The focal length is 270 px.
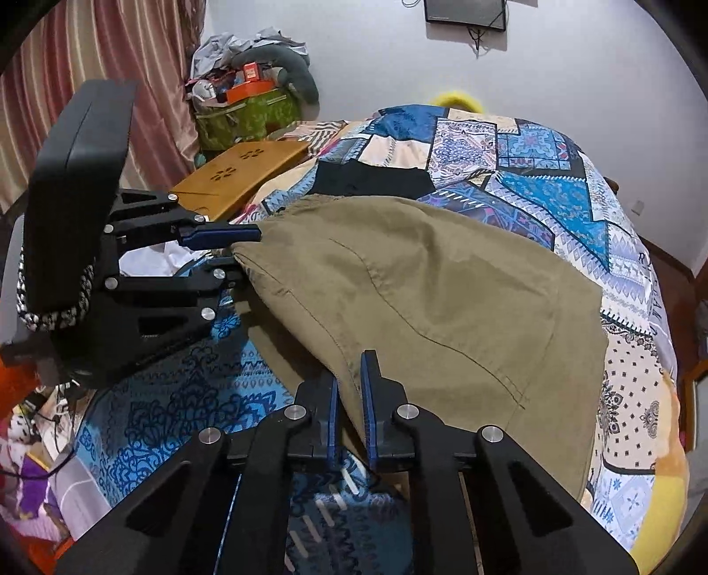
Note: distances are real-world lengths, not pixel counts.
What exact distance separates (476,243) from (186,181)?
851mm

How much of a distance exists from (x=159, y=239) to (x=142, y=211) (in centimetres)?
2.2

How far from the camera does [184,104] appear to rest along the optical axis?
49.19 inches

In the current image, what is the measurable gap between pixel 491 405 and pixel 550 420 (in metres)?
0.05

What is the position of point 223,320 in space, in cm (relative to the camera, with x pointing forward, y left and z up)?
(18.6, 9.1, -1.9)

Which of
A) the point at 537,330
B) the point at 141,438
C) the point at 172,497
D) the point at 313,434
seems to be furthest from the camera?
the point at 537,330

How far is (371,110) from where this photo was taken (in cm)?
136.3

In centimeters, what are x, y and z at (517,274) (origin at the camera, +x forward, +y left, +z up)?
(19.2, -14.0, 1.6)

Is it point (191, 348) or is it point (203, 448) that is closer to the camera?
point (203, 448)

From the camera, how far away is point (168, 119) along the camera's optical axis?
1.20 meters

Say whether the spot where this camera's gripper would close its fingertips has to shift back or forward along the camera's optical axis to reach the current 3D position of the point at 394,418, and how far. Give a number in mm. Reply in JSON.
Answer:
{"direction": "back", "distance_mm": 52}

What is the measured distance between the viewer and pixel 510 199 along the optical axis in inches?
12.78

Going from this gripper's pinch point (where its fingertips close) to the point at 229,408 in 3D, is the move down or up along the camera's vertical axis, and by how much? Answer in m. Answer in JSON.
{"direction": "down", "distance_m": 0.028}

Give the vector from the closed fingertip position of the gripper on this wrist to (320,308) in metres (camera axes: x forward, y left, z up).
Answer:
(0.011, 0.015, 0.029)

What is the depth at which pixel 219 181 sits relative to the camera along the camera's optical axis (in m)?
0.65

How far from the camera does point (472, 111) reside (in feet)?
3.62

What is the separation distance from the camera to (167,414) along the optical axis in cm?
12.8

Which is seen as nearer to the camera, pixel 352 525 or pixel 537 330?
pixel 352 525

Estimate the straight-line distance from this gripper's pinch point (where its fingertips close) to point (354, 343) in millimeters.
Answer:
14

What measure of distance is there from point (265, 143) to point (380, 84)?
910mm

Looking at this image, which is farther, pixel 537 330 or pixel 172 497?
pixel 537 330

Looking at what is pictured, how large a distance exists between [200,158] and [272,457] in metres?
1.93

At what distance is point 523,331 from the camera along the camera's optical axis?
15.8 centimetres

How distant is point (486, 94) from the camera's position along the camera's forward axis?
3.266 feet

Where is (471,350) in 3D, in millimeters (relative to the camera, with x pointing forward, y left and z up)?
(146, -73, -34)

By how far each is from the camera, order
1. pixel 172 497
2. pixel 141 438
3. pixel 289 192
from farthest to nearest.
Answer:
pixel 289 192, pixel 141 438, pixel 172 497

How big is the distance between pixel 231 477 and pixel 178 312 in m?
0.08
